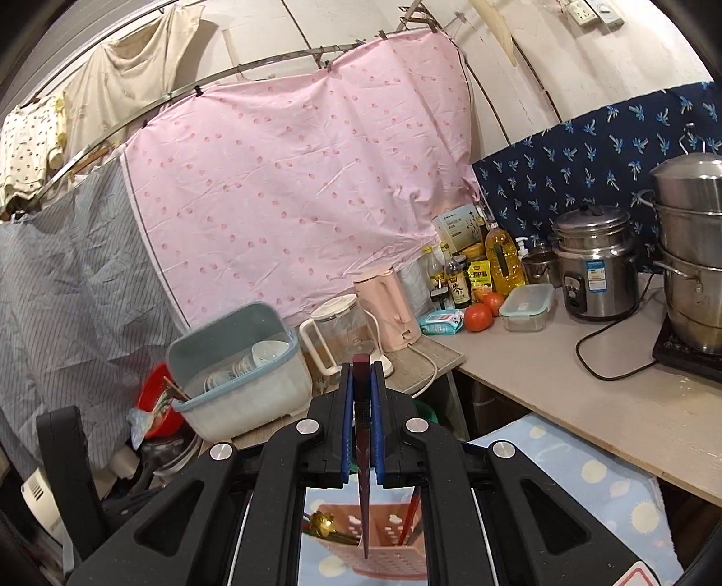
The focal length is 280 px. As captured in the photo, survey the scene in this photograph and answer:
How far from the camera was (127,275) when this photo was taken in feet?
2.303

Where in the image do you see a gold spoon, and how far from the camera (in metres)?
(325, 523), 0.276 metres

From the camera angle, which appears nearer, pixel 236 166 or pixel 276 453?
pixel 276 453

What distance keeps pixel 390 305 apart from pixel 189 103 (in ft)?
3.389

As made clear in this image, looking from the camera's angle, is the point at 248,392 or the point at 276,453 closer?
the point at 276,453

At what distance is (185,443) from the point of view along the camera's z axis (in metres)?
0.672

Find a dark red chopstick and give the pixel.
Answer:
(362, 450)

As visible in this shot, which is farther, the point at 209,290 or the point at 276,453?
the point at 209,290

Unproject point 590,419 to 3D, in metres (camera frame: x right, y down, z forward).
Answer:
(0.389, 0.200, 0.330)

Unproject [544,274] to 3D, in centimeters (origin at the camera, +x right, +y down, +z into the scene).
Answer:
(60.6, -9.8, 79.4)

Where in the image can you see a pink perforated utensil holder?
(374,536)

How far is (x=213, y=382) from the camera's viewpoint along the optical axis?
0.735 metres

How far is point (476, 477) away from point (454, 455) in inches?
0.44

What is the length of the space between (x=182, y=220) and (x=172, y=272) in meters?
0.178

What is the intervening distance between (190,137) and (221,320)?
65.2cm

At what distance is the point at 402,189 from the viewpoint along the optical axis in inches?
40.06

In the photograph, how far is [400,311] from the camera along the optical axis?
30.68 inches

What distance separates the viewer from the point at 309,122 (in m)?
0.849

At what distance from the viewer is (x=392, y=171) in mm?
991

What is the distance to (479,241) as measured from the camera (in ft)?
3.588
